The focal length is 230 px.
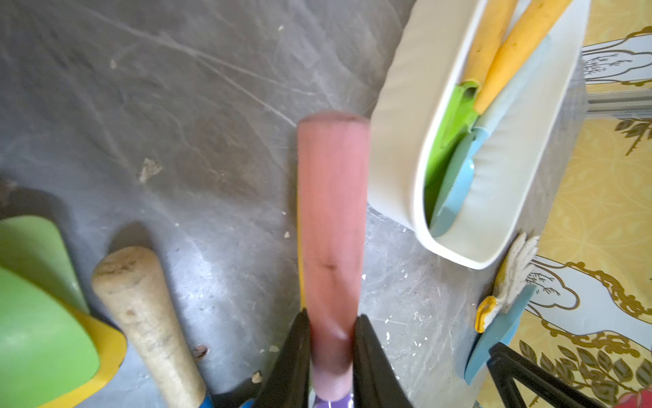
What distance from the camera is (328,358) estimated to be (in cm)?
8.6

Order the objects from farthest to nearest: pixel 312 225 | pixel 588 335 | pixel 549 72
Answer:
pixel 588 335 → pixel 549 72 → pixel 312 225

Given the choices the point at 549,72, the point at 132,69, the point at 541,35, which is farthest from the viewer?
the point at 549,72

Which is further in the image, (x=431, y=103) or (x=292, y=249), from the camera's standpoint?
(x=292, y=249)

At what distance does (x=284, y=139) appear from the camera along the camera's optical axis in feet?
0.456

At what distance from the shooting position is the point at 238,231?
13.5cm

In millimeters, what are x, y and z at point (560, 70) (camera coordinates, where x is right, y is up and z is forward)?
(213, 109, 207)

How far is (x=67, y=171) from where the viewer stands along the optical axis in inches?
3.62

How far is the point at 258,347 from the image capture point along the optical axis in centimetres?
16.0

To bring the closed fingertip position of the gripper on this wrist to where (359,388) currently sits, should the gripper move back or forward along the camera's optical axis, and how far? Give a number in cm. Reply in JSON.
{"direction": "back", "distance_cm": 2.6}

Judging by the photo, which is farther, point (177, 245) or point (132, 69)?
point (177, 245)

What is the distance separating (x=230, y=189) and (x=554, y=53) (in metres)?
0.305

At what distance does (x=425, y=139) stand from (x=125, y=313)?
151 mm

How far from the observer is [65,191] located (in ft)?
0.305

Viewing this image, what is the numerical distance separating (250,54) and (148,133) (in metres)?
0.062

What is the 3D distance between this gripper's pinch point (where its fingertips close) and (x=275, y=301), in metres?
0.076

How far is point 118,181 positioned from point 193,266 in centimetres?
5.2

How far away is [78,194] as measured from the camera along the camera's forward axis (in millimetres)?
95

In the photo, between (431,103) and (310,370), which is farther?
(431,103)

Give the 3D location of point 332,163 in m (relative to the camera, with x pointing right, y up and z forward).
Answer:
(0.002, 0.009, 0.064)

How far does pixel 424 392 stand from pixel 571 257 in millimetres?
466

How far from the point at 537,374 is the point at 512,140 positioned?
182 mm

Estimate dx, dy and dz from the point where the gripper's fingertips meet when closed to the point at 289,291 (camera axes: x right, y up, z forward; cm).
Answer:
(-2.7, -1.3, 7.0)

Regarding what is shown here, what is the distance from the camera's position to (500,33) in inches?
7.52

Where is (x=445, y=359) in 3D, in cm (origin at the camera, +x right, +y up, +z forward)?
(18.8, -23.8, 35.8)

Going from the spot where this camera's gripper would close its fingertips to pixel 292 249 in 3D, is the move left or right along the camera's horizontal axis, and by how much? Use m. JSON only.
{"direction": "left", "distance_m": 0.024}

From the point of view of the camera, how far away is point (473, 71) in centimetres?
18.5
